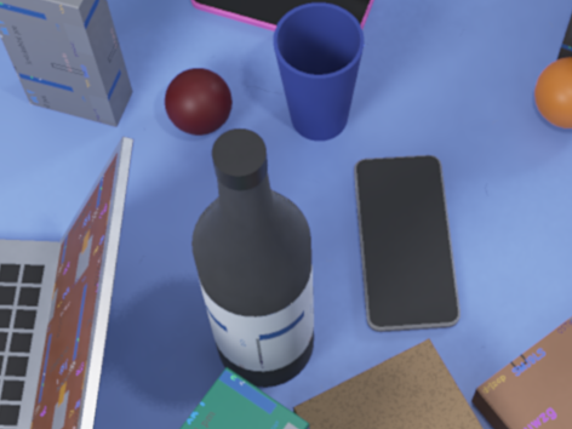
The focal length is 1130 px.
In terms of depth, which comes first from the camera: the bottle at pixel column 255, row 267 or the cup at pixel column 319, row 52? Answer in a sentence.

Comparing the bottle at pixel column 255, row 267 and the cup at pixel column 319, row 52, the smaller distance from the camera belongs to the bottle.

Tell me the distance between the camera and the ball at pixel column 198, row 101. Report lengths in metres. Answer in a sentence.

The depth at the ball at pixel column 198, row 101 is 0.925 m.

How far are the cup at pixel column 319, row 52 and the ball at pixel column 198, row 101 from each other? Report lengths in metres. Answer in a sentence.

A straight line from the cup at pixel column 319, row 52 to the ball at pixel column 198, row 101 would be 0.108 m long.

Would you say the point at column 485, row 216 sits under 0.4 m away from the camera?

no

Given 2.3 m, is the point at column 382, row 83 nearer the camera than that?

yes

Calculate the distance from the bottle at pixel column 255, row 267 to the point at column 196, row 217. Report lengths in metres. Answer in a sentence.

The real-world distance between the bottle at pixel column 255, row 267 and the point at column 196, row 217 is approximately 0.256 m.

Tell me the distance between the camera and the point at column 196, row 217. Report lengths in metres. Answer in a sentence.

From where the picture was taken, the point at column 196, row 217 is about 0.937 m away.

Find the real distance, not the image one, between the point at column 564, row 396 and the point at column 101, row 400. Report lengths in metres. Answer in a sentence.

A straight line from the point at column 564, row 396 to the point at column 101, row 400 would be 0.348 m long.

